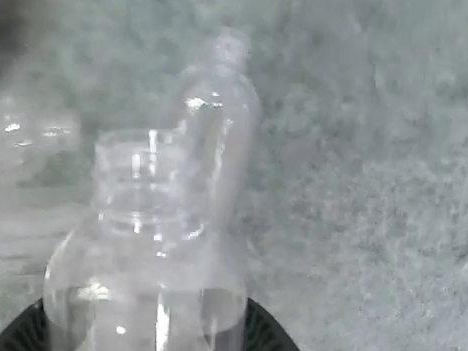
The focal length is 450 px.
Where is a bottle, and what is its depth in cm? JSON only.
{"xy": [214, 108], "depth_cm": 22.4}
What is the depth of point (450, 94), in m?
0.238
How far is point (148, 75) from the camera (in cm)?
21.7
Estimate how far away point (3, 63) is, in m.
0.209
